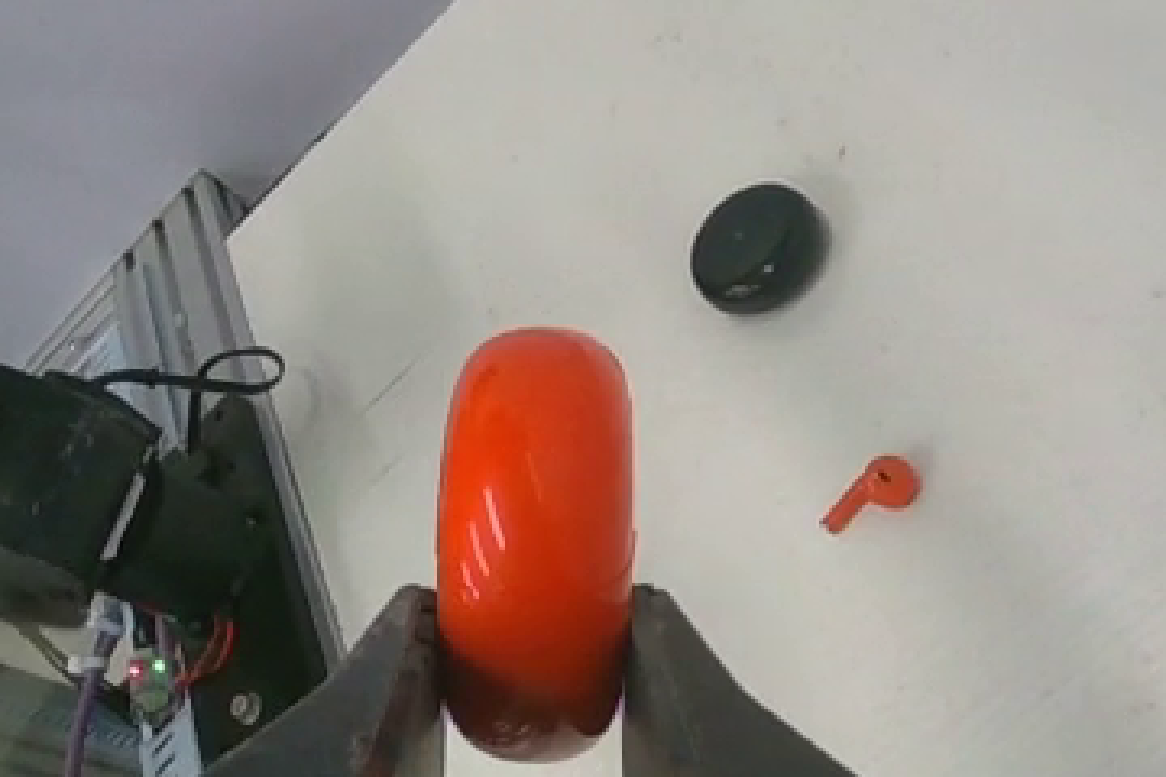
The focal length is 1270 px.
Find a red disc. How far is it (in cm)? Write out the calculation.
Location: (532, 519)
Opposite edges: (536, 331), (536, 759)
Apparent size = 759 − 331 = 428 px
True size ≈ 4.5 cm
Depth = focal length × true size ÷ apparent size = 1270 × 4.5 ÷ 428 = 13.4 cm
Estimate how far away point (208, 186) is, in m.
0.777
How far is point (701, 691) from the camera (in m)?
0.108
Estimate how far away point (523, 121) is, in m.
0.586
